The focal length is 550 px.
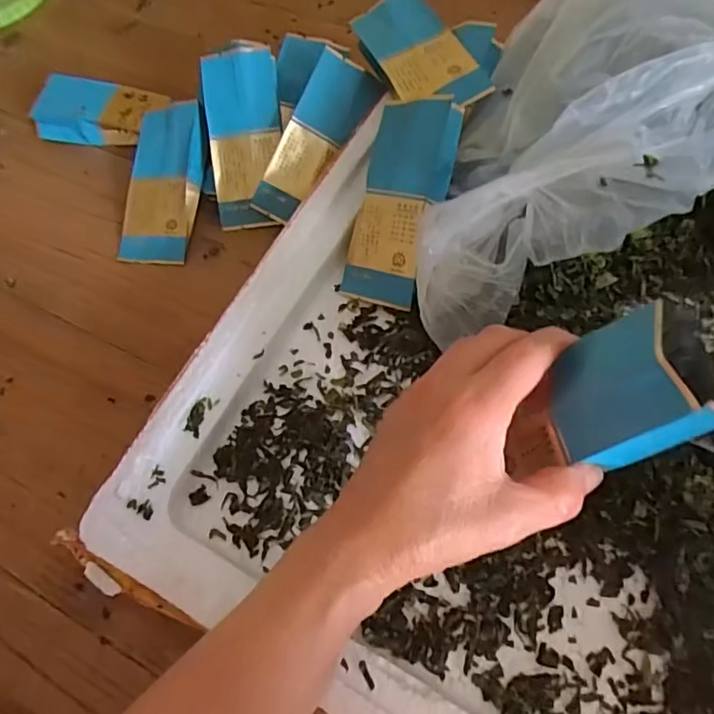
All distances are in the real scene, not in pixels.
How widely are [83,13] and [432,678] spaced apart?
0.678 metres

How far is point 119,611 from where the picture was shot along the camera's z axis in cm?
31.3

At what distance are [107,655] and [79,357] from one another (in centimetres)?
19.3

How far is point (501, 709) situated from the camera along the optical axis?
0.261m

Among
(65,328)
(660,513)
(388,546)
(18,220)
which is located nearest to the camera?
(388,546)

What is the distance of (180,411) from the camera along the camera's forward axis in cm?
31.3

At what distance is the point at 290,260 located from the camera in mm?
356

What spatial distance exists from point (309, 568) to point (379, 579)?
30mm

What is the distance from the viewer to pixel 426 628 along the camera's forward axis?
0.909 ft

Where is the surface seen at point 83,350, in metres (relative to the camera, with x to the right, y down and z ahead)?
(-0.193, -0.004, 0.387)

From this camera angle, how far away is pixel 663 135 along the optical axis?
0.251 metres

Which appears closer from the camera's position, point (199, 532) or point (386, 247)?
point (199, 532)

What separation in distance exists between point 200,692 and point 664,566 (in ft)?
0.749

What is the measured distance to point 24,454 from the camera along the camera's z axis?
0.363 m

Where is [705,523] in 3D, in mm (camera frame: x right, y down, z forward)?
(178, 85, 281)

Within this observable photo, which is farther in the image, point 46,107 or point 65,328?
point 46,107

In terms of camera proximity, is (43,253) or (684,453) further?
(43,253)

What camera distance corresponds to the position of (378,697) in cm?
25.1

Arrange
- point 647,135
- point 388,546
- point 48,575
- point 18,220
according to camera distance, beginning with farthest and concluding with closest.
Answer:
point 18,220
point 48,575
point 647,135
point 388,546

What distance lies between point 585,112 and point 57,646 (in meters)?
0.396

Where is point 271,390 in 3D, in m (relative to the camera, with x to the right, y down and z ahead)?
(-0.054, 0.021, 0.343)

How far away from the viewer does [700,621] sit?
26.7 centimetres

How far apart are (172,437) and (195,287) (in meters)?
0.140
